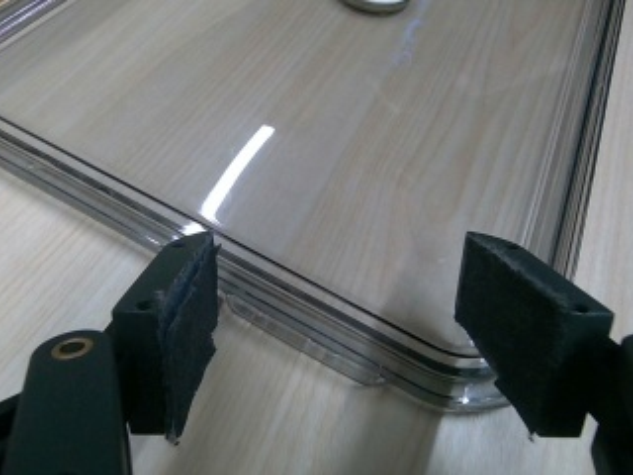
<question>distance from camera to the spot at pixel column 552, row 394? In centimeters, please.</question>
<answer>~6.8 cm</answer>
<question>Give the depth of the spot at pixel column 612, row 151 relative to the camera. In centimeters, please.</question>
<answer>~15.6 cm</answer>
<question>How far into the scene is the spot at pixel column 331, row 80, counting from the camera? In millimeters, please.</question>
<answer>~156 mm</answer>
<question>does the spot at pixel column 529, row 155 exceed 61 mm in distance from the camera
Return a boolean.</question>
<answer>True</answer>
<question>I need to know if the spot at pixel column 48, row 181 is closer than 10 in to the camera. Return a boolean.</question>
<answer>True</answer>
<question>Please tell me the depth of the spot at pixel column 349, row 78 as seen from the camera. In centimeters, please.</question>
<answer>~15.8 cm</answer>
